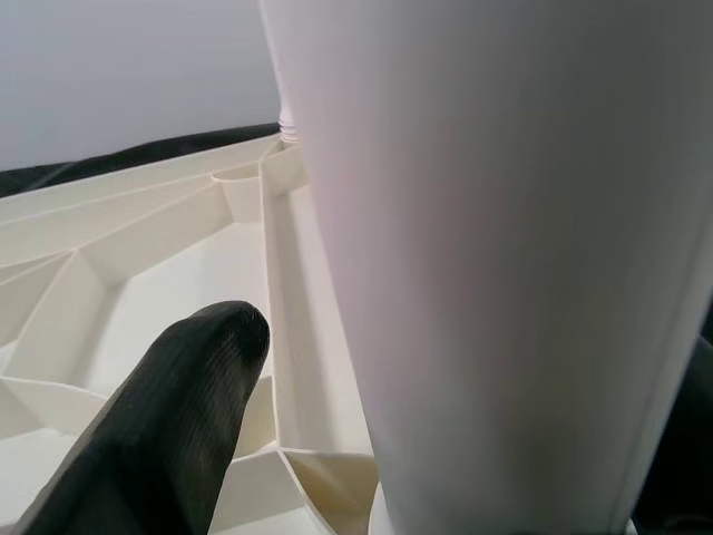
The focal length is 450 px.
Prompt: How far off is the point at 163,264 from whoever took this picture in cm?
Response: 28.0 centimeters

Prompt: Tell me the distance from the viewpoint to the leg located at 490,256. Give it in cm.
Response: 4.6 centimeters

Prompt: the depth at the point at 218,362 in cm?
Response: 7.3 centimeters

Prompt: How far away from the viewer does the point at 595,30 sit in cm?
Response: 3.6 centimeters

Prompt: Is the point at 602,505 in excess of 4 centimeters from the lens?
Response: yes

